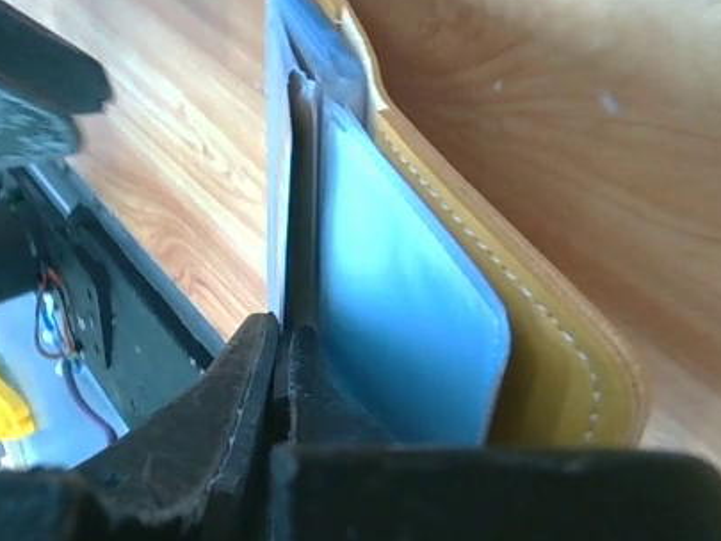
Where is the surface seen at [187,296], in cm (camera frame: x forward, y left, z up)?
(31.8, 7.3, -1.1)

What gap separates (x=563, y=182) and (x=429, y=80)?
38mm

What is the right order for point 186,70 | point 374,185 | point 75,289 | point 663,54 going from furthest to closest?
point 75,289 → point 186,70 → point 374,185 → point 663,54

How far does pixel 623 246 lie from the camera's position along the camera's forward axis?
14.2cm

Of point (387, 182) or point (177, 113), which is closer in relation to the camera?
point (387, 182)

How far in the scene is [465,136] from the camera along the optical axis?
163 millimetres

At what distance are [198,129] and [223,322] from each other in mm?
79

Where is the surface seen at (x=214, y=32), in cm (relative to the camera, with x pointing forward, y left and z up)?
(23.1, 4.5, 7.3)

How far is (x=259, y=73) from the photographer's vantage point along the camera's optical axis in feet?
0.71

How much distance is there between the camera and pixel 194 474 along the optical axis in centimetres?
7.6

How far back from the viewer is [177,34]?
0.816 feet

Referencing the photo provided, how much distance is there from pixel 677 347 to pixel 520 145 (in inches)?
1.86

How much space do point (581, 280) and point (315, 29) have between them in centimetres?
7.9

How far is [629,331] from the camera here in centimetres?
14.8

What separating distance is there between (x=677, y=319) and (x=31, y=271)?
395 millimetres

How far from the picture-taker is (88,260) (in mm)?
400

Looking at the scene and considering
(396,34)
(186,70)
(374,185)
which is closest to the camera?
(374,185)

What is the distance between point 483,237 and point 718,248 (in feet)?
0.12

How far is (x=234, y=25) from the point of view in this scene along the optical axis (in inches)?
8.63

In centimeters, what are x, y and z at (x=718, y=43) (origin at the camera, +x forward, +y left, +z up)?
(11.6, -5.3, 3.4)

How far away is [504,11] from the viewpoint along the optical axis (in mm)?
144
